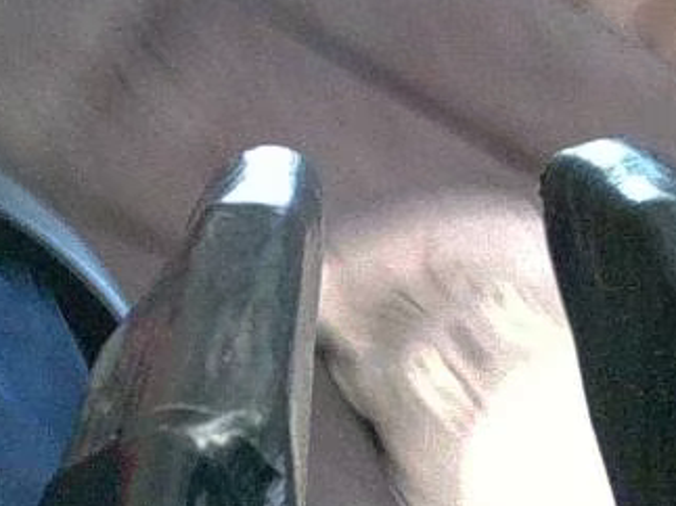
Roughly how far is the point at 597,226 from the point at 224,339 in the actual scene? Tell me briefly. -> They're about 4.2 centimeters apart.
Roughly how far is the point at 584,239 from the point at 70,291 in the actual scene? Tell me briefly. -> They're about 26.0 centimeters apart.
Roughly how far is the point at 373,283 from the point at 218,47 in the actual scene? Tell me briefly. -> They're about 31.5 centimeters apart.
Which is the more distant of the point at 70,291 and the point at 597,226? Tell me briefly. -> That would be the point at 70,291.
